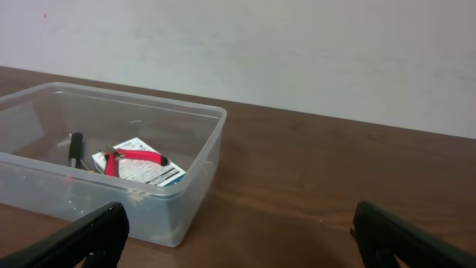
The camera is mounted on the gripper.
1. The container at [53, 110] sits on which side of the fingers, left or right? Answer in a sentence.
For alignment with the container, the direction of travel is left.
2. How much farther forward along the approach axis is the container than the fingertips? Answer in a sentence.
Along the tool axis, the container sits beyond the tool tip by 307 mm.
